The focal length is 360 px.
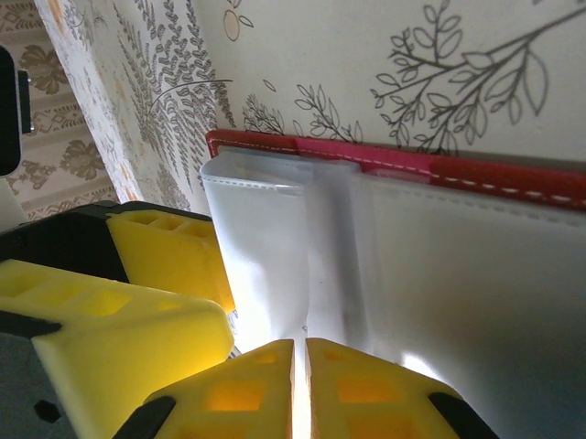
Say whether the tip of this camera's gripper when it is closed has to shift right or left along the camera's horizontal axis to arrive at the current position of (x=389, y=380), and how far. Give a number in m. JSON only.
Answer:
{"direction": "right", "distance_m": 0.017}

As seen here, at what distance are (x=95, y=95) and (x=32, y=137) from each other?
286mm

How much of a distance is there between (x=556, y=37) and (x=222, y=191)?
78 mm

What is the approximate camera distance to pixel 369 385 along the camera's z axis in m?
0.071

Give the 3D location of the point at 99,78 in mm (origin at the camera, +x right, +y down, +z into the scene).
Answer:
(-162, -116, 292)

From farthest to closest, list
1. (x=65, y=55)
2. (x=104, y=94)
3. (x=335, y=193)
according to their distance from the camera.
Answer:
(x=65, y=55) > (x=104, y=94) > (x=335, y=193)

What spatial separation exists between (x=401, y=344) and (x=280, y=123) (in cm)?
6.5

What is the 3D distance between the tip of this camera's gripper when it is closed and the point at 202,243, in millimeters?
55

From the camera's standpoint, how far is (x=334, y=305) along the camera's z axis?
9.5cm

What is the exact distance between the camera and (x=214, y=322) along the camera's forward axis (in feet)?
0.294

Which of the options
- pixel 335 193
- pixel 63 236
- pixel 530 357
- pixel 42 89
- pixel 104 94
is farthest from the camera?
pixel 42 89

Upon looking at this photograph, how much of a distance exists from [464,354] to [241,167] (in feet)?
0.236

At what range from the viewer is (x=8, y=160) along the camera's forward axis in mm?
123

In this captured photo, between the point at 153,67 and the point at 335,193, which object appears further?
the point at 153,67

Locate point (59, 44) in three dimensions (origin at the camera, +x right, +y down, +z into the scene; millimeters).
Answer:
(-282, -208, 421)

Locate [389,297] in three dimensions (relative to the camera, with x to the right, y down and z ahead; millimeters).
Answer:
(22, 18, 82)

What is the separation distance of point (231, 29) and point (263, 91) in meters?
0.020

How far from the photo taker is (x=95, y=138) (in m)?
0.488

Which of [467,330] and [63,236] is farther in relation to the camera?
[63,236]

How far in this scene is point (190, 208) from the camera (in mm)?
218

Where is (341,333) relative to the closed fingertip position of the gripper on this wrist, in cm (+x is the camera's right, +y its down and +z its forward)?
(1.1, -0.4, 0.5)

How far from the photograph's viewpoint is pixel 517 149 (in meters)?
0.051

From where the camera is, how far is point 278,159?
97mm

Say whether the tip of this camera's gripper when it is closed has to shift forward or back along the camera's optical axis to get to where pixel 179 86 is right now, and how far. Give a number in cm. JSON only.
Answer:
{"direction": "forward", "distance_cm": 5.7}

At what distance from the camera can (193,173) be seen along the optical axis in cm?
18.2

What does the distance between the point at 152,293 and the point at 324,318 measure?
0.047 meters

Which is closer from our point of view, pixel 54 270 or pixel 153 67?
pixel 54 270
